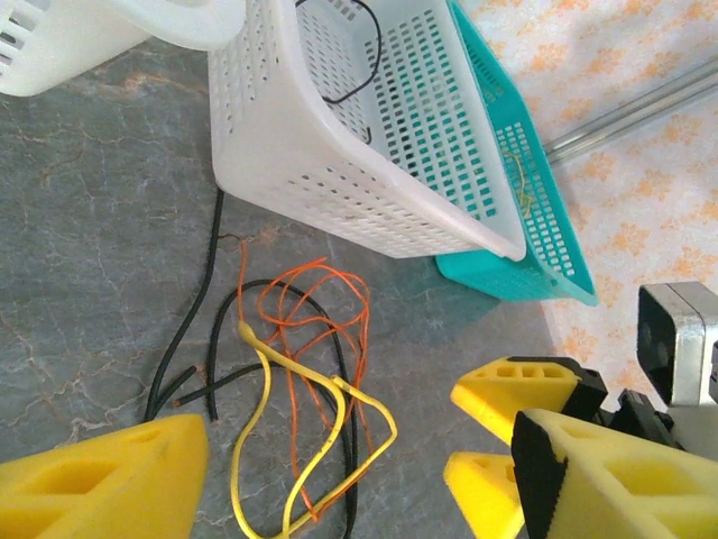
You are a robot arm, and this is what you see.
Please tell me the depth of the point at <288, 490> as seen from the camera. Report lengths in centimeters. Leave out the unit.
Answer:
22.8
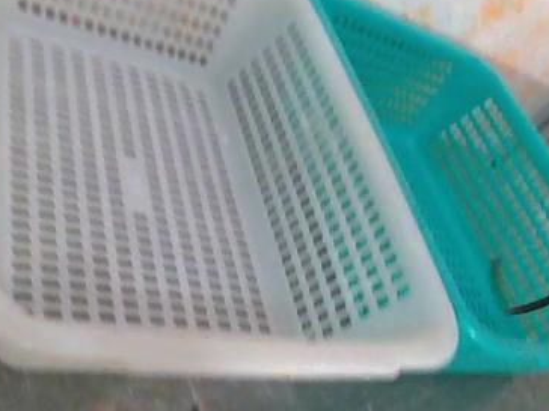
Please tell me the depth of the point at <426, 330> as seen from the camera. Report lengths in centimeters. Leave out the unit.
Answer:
33.2
